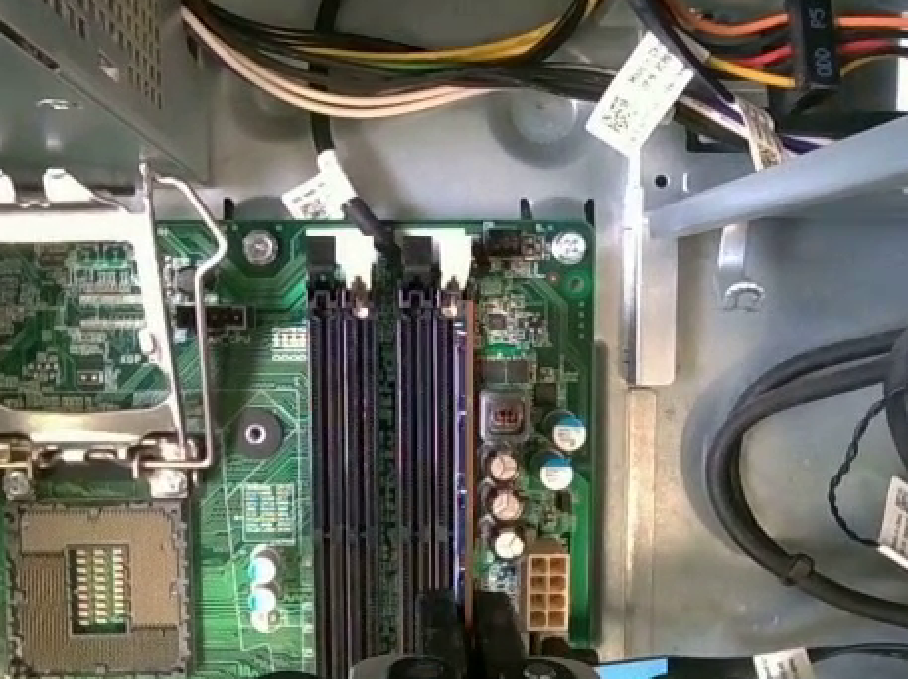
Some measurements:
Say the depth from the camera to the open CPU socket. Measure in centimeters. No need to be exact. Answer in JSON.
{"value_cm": 19}
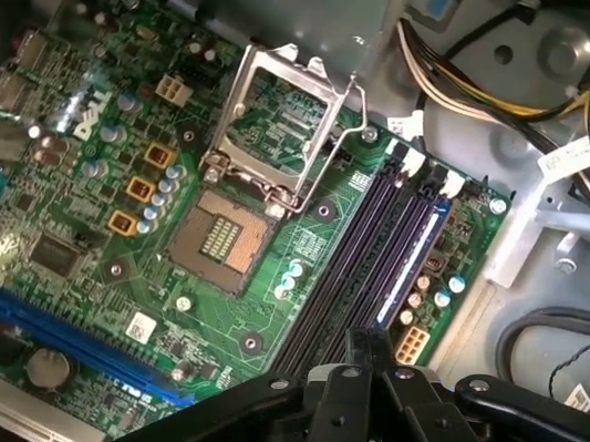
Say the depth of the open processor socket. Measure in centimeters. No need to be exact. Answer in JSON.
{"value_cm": 21}
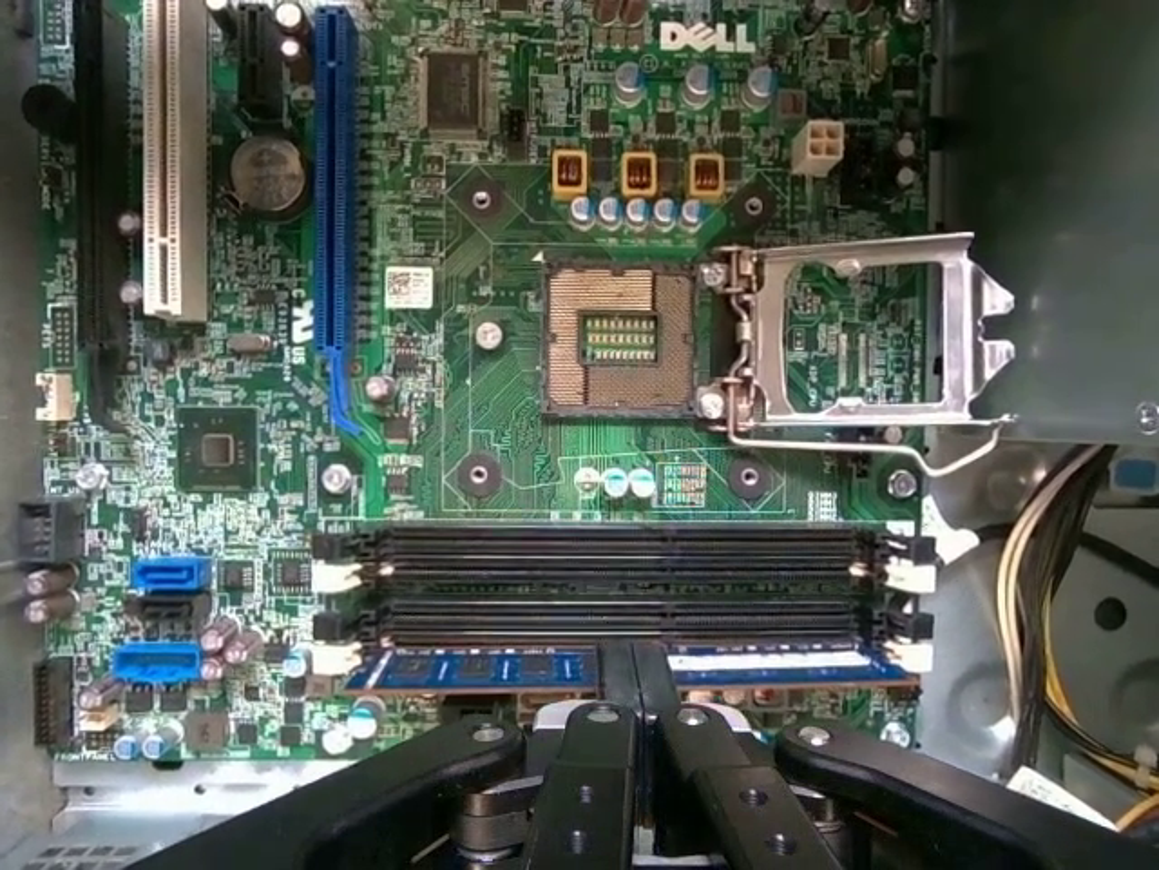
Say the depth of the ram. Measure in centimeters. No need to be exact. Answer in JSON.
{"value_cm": 18}
